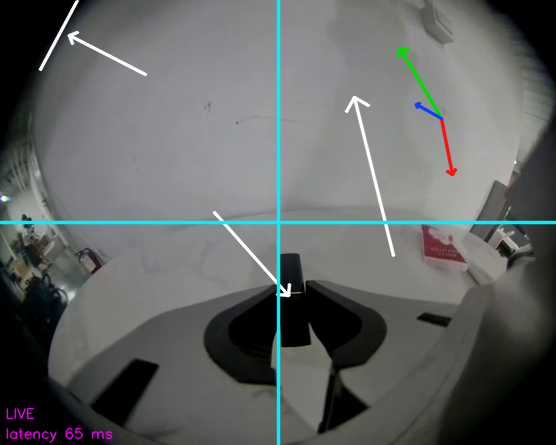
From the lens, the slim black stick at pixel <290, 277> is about 0.11 m away.
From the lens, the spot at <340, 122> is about 0.20 m away.
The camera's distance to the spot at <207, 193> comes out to 0.25 m.
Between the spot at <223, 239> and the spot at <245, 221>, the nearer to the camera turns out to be the spot at <223, 239>.
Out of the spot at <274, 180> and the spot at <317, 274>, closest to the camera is the spot at <317, 274>.
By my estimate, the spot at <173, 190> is 0.24 m from the camera.
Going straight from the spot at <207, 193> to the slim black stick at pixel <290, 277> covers 0.24 m.
